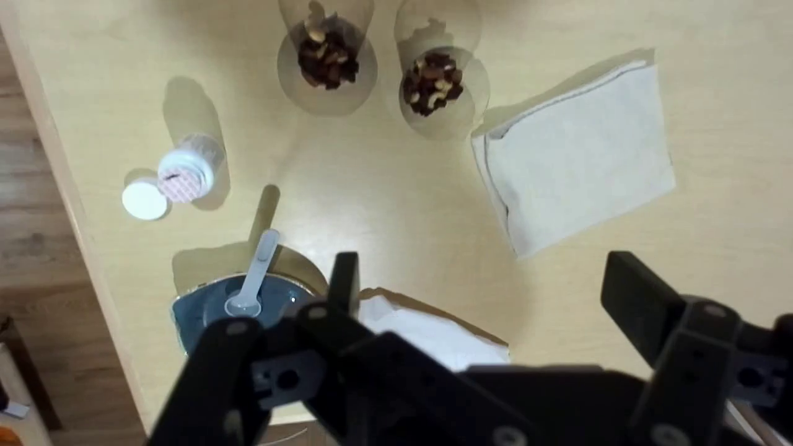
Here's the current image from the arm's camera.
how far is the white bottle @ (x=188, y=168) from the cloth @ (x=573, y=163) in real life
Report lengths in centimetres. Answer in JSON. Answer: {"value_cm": 42.4}
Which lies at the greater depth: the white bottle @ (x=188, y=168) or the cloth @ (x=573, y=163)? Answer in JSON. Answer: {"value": "cloth"}
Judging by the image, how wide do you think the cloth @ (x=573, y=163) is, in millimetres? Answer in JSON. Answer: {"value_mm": 220}
